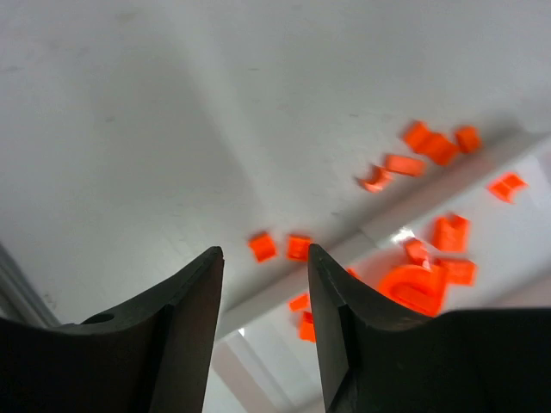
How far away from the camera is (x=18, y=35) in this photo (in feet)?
0.679

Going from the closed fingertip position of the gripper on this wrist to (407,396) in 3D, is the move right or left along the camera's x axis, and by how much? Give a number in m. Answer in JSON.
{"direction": "right", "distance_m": 0.024}

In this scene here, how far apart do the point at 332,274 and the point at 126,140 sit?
17.6 centimetres

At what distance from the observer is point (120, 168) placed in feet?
0.739

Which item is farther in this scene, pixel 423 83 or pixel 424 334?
pixel 423 83

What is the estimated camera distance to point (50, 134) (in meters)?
0.220

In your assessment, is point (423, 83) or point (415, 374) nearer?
point (415, 374)

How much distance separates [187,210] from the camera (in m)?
0.232

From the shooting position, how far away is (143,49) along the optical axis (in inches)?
8.28

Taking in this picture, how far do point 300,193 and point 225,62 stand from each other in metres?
0.097

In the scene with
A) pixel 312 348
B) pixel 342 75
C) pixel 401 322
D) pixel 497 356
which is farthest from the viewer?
pixel 312 348

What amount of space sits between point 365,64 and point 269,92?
0.064 m

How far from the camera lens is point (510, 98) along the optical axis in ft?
0.726

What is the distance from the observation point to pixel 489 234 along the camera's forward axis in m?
0.234

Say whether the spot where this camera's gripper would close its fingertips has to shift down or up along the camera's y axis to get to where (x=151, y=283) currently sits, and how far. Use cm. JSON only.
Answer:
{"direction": "down", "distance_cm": 3.4}

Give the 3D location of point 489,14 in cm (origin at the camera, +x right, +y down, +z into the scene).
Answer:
(13.3, -12.2, 21.0)

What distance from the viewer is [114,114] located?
21.8cm

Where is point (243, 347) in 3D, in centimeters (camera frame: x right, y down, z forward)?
(-2.5, 10.2, 25.1)

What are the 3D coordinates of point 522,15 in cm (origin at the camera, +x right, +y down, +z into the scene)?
(15.3, -12.1, 21.1)

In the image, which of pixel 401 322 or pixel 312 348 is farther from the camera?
pixel 312 348

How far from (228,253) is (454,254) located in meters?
0.158

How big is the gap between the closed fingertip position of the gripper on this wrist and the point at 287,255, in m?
0.092

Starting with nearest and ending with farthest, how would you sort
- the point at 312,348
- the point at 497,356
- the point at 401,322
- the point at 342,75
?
the point at 497,356 < the point at 401,322 < the point at 342,75 < the point at 312,348

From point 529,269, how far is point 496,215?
0.049 metres

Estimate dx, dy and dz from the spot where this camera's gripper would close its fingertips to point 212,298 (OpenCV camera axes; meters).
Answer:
(-0.019, 0.014, -0.022)

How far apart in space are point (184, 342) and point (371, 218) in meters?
0.173

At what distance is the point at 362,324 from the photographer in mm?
63
